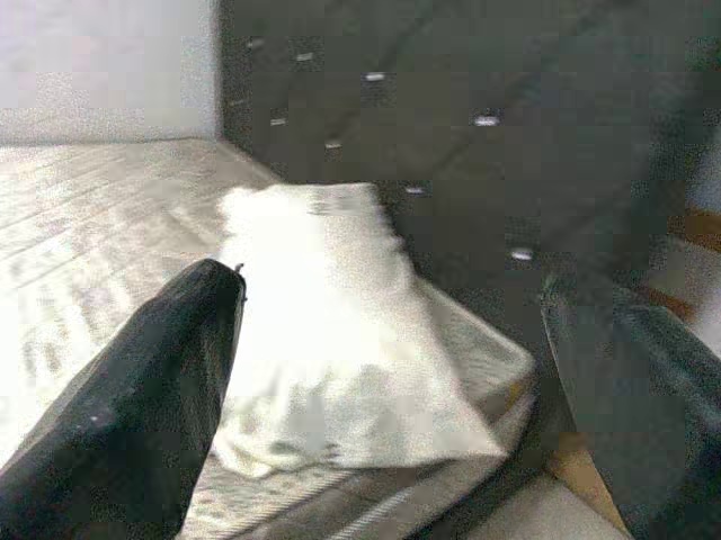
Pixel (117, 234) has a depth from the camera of 936 millimeters.
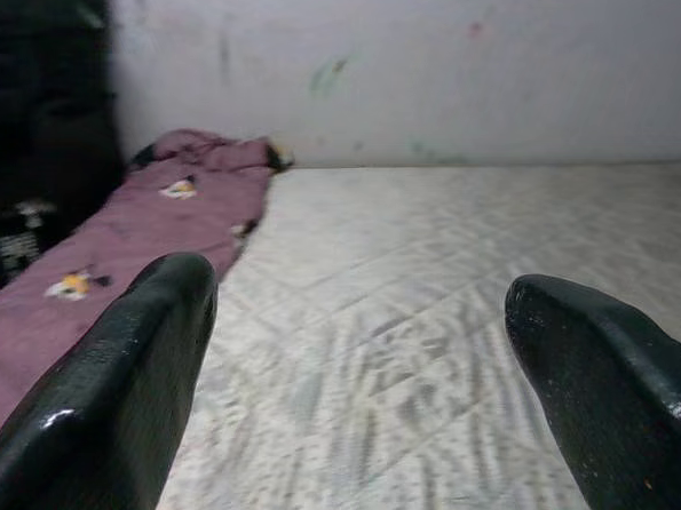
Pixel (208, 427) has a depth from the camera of 581 millimeters.
